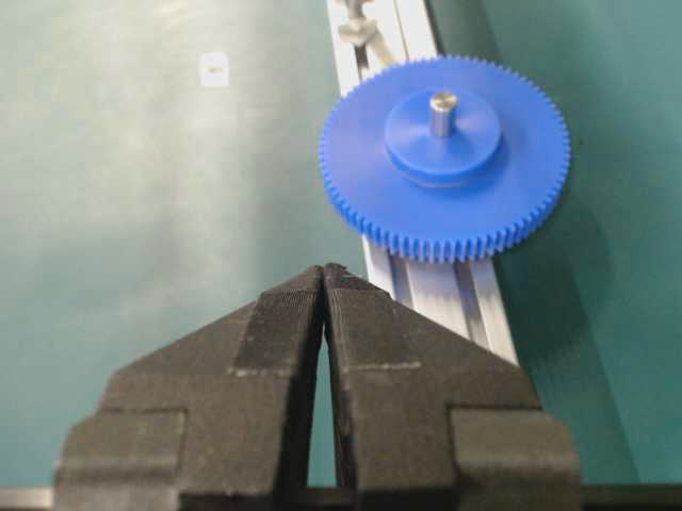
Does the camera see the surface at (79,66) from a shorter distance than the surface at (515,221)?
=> no
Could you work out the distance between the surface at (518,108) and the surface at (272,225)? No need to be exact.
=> about 14 cm
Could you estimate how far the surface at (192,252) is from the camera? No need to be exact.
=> about 37 cm
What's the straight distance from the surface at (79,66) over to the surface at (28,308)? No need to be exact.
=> about 18 cm
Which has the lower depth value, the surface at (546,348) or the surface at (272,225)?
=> the surface at (546,348)
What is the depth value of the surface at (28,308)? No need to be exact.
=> about 36 cm
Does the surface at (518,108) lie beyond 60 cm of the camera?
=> no
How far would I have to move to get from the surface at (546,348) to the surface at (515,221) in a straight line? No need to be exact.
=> about 7 cm
